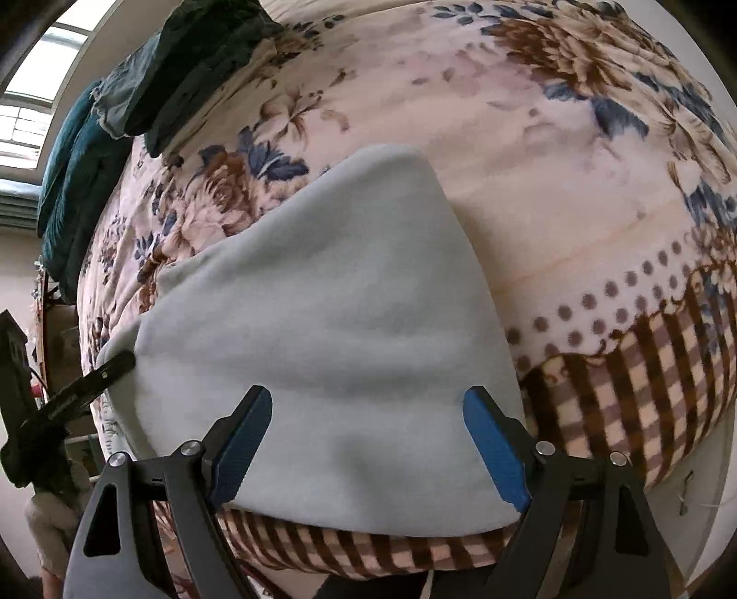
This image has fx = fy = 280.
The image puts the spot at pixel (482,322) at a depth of 0.138 m.
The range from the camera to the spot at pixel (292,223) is 0.171 m.
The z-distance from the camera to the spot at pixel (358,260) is 0.159 m.
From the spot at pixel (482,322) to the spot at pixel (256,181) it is 0.276 m.
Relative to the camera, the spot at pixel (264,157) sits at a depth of 0.273 m.
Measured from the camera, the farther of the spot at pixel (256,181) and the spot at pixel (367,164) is the spot at pixel (256,181).
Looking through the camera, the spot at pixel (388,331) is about 0.151 m away.
